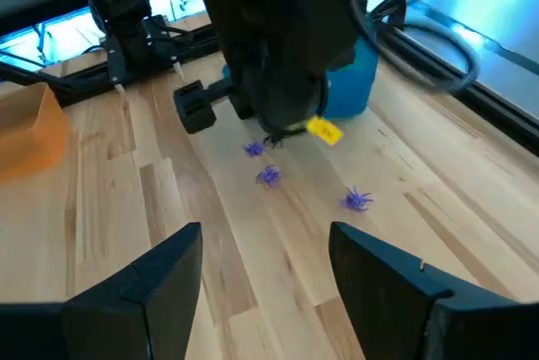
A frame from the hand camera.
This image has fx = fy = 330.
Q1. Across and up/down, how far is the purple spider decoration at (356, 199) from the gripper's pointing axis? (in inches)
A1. right 4.4 / down 3.3

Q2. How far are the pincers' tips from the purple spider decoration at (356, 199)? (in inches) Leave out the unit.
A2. 10.0

